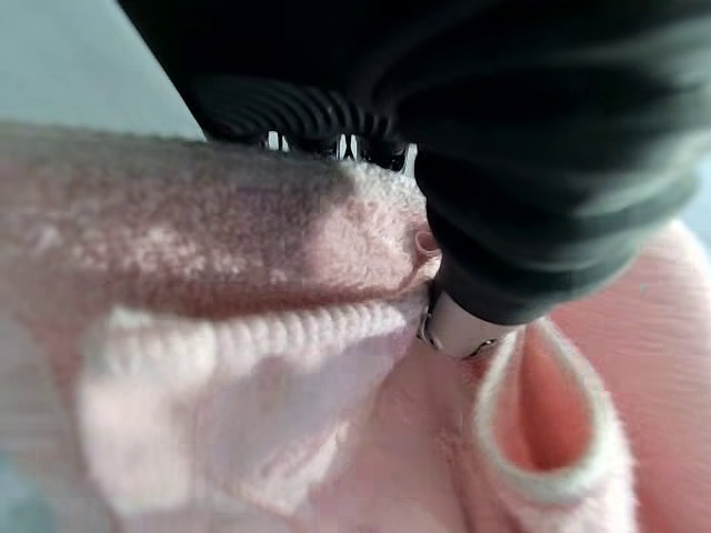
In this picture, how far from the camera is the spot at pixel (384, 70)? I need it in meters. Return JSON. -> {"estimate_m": 0.063}
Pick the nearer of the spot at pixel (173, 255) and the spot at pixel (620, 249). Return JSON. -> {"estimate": "spot at pixel (620, 249)"}
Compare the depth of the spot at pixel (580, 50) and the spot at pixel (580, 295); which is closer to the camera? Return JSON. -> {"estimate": "spot at pixel (580, 50)"}
